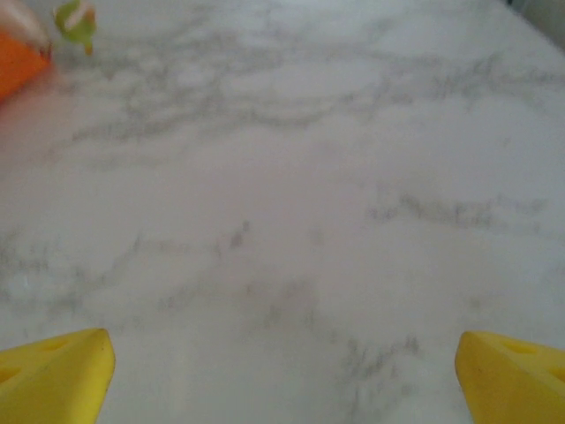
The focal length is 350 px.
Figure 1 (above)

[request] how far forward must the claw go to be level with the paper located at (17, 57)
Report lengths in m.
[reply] 0.185m.
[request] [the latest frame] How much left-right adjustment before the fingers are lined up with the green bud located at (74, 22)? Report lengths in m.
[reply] Left: 0.158m.
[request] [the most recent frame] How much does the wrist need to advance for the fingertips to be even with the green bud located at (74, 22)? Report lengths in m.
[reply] 0.221m.
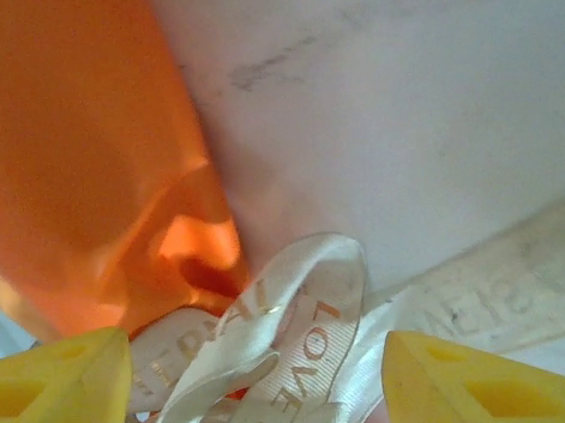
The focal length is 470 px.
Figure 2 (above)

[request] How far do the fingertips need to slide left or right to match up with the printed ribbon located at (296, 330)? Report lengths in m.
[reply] Right: 0.012m.
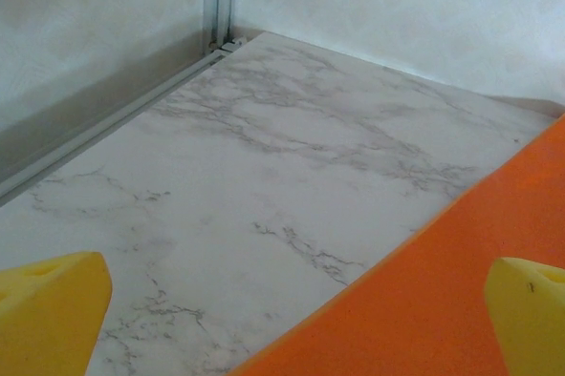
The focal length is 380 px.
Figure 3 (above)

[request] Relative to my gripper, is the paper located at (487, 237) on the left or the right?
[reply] Right.
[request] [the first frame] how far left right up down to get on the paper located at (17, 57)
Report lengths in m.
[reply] Left: 0.182m / up: 0.071m.
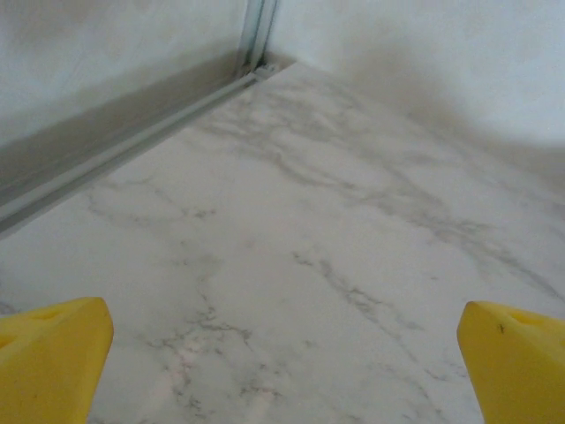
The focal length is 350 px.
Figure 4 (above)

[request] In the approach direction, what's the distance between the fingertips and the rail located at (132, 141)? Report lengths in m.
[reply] 0.205m.
